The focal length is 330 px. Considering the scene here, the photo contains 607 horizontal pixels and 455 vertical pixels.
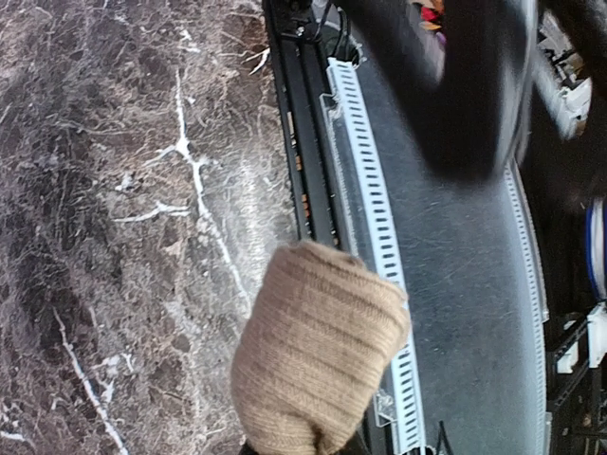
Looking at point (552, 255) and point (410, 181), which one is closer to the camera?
point (410, 181)

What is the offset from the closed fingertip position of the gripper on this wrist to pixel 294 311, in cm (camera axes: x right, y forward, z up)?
(-0.3, -3.5, 3.9)

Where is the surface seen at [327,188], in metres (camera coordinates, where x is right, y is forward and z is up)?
(0.036, 0.365, 0.046)

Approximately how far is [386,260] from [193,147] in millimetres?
247

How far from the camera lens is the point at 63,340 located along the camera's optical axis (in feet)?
0.72

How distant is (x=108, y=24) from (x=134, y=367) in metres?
0.39

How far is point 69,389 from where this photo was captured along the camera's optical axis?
210 mm

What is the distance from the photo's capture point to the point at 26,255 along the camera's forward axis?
0.22 metres

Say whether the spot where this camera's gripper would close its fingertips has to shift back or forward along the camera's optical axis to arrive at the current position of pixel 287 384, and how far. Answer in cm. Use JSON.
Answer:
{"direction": "back", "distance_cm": 3.7}

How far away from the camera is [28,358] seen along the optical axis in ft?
0.66

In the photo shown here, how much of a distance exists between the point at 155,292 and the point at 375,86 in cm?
39.8

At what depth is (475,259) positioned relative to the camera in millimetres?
441

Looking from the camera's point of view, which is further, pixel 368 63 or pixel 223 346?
pixel 368 63

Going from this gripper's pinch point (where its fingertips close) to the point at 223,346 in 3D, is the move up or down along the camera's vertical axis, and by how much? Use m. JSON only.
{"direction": "down", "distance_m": 0.052}

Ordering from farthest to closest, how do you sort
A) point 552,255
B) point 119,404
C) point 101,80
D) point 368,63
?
1. point 552,255
2. point 368,63
3. point 101,80
4. point 119,404

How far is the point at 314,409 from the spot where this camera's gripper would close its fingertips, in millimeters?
42

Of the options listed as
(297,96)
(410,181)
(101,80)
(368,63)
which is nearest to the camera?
(101,80)

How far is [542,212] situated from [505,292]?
0.32 metres

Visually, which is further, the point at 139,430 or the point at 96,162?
the point at 96,162

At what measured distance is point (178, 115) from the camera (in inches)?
12.26

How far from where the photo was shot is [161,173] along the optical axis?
29.1cm

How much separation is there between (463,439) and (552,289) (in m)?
0.46

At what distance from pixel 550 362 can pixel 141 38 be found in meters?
0.89

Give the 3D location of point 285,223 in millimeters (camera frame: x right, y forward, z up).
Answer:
(-10, 331, 6)

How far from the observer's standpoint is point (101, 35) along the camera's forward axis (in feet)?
0.96

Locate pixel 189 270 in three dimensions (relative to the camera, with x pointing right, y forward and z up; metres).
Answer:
(-0.096, 0.281, -0.038)

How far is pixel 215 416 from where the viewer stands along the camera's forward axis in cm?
25.6
